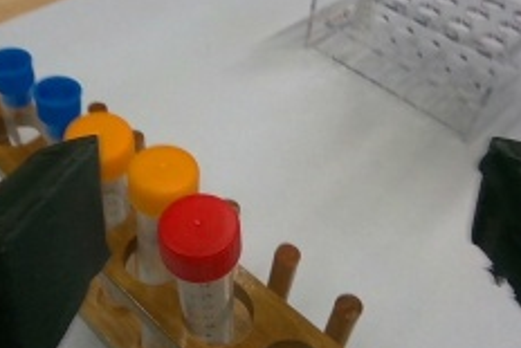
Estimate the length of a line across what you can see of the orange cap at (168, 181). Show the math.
Real span ≈ 2.0 cm
Opposite edges: (129, 181), (198, 181)
Apparent span = 198 − 129 = 69 px
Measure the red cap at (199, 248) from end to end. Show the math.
Real span ≈ 2.3 cm
Opposite edges: (199, 194), (199, 281)
Apparent span = 281 − 194 = 87 px
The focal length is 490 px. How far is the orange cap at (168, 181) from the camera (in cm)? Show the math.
Depth = focal length × real span / apparent span = 490 × 2.0 / 69 = 14.2 cm
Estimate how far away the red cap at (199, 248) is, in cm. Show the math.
Depth = focal length × real span / apparent span = 490 × 2.3 / 87 = 13.0 cm
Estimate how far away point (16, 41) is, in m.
0.399
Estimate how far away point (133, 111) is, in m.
0.347
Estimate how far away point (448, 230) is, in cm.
28.8
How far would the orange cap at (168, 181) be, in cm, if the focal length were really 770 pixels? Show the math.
Depth = focal length × real span / apparent span = 770 × 2.0 / 69 = 22.3 cm
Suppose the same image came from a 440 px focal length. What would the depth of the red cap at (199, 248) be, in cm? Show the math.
Depth = focal length × real span / apparent span = 440 × 2.3 / 87 = 11.6 cm
